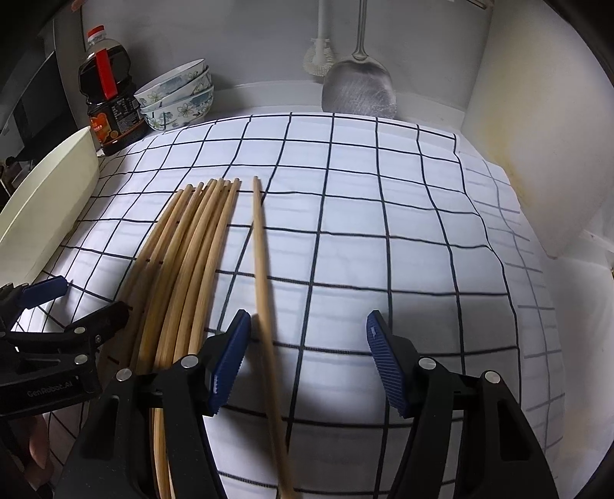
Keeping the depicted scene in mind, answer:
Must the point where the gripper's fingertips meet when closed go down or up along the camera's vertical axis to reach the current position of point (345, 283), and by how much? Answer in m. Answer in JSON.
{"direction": "up", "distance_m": 0.024}

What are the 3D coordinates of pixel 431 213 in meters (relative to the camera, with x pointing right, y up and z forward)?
(0.100, 0.039, 0.171)

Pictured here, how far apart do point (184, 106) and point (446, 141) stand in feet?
1.073

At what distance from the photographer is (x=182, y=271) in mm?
140

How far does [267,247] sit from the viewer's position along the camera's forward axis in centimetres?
15.5

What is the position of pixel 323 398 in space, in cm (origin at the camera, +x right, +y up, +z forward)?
(0.8, -6.8, 10.3)

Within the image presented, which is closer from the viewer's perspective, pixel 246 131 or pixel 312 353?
pixel 312 353

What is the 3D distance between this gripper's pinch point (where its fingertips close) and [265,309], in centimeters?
2.7

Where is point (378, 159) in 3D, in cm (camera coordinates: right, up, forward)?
(6.9, 10.0, 20.9)

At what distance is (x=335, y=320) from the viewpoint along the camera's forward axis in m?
0.127

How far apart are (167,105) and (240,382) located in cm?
32.3

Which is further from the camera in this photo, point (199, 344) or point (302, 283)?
point (302, 283)

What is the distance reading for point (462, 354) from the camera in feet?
0.359

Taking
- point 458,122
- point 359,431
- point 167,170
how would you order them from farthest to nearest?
point 458,122
point 167,170
point 359,431

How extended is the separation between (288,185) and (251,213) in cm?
4.1

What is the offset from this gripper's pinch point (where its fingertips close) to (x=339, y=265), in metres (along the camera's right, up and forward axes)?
(0.018, 0.034, 0.017)

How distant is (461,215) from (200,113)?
345 millimetres

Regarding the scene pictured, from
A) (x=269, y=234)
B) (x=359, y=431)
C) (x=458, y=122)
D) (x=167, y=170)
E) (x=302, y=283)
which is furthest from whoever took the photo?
(x=458, y=122)

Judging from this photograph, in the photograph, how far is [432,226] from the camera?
0.162 metres

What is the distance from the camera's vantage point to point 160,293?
13.1 cm

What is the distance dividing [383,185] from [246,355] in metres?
0.170

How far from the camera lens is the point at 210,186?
0.619ft

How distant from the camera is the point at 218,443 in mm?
86

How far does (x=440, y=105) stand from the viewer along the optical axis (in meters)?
0.280

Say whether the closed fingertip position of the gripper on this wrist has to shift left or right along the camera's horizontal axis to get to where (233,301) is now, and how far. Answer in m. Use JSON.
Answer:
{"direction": "left", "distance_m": 0.045}

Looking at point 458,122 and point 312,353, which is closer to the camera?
point 312,353
